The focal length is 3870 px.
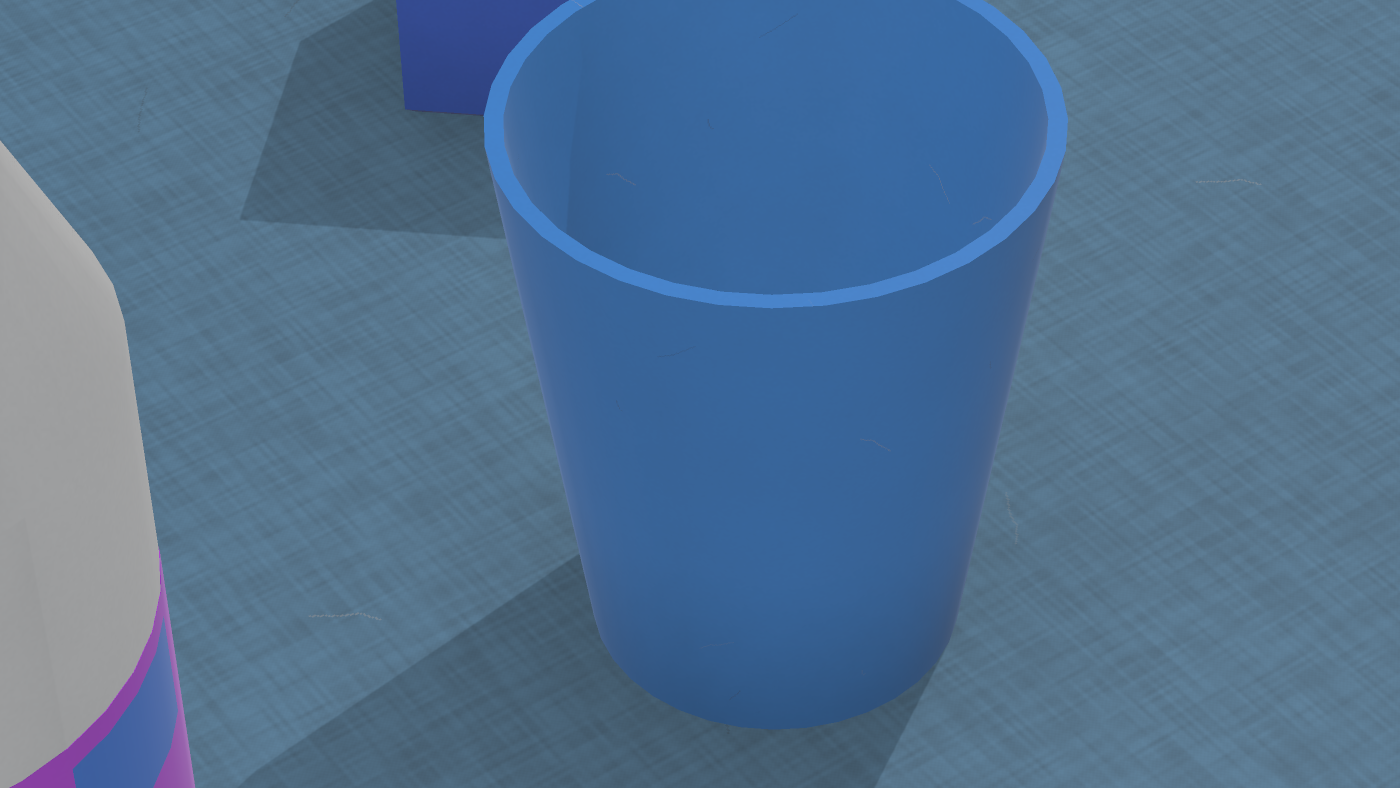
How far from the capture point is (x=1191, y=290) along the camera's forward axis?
71.8cm

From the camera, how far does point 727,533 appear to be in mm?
599

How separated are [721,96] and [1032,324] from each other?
10.2cm

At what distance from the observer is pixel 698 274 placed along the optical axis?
0.653 metres

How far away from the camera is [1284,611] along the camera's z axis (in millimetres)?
656

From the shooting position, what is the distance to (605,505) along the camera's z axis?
61.2 cm

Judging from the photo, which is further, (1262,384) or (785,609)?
(1262,384)

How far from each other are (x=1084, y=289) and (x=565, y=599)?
124 mm

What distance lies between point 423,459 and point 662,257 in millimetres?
67

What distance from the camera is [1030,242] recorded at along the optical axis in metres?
0.580

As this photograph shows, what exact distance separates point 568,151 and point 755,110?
35 millimetres

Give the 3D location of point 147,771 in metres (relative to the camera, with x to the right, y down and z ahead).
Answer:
(-0.065, 0.044, 0.452)

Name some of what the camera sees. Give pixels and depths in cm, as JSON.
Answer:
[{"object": "cup", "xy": [779, 419], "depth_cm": 57.7}]

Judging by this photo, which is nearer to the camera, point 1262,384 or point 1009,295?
point 1009,295

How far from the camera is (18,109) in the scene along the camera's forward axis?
0.764m

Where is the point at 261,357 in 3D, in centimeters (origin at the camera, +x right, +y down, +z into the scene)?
(-8.0, -0.7, 70.8)

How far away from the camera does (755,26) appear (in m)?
0.629

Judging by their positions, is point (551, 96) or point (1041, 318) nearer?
point (551, 96)
